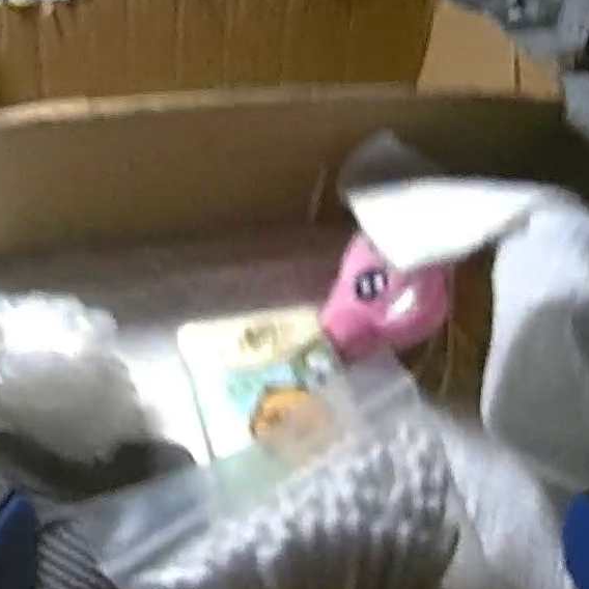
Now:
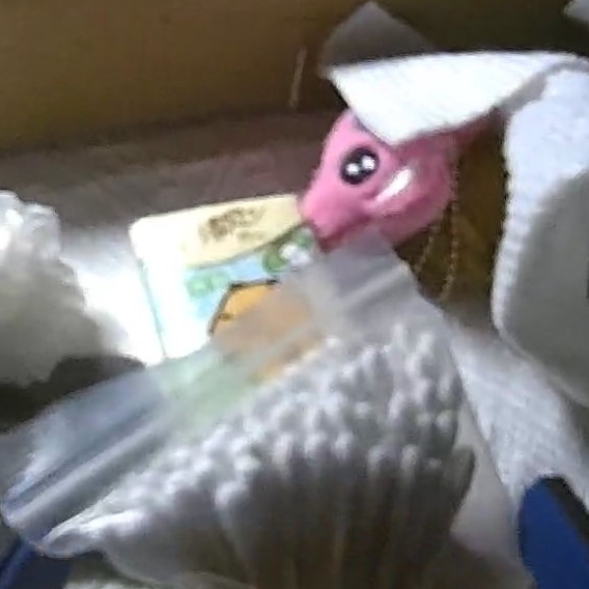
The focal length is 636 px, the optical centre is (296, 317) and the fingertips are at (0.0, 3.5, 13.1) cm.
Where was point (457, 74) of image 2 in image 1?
[456, 203]
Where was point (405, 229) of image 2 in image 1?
[409, 342]
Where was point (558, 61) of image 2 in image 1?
[541, 196]
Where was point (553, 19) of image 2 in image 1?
[545, 135]
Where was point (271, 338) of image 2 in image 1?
[299, 436]
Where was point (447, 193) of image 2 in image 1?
[444, 311]
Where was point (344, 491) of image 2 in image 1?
[353, 555]
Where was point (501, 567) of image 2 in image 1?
out of view
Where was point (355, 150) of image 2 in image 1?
[367, 270]
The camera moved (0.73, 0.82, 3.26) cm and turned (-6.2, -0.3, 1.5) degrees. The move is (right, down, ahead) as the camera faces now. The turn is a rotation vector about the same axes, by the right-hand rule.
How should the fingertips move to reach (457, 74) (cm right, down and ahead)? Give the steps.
In image 1: (456, 203)
Lens distortion: too large to triangulate
Estimated depth ~ 16.5 cm
Right of the camera ~ 4.5 cm
Down from the camera ~ -6.8 cm
From the fingertips = (right, down, depth) - fingertips = (4.5, -6.8, 16.5) - (0.0, 3.5, 13.1) = (4.5, -10.3, 3.4) cm
If I closed now, would that point be between the fingertips? no
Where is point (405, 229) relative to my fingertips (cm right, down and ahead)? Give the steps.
In image 1: (409, 342)
Lens distortion: small
With the camera's turn undone = (409, 342) rotated by (6.2, 0.3, -1.5) degrees = (412, 270)
Parallax in y = 270 - 229 = 41 px
Pixels from centre = 270 - 317 = -47 px
Depth = (focal length * move down - pixels from centre * move ahead) / parallax = (636 * 0.82 - (-47) * 3.26) / 41 = (521.52 - (-153.22)) / 41 = 674.74 / 41 = 16.5 cm
Right of the camera = (x - centre x) * depth / focal length = (405 - 296) * 16.5 / 636 = 2.8 cm
Down from the camera = (y - centre y) * depth / focal length = (229 - 317) * 16.5 / 636 = -2.3 cm
From the fingertips = (right, down, depth) - fingertips = (2.8, -2.3, 16.5) - (0.0, 3.5, 13.1) = (2.8, -5.8, 3.4) cm
If I closed now, would that point be between the fingertips? no
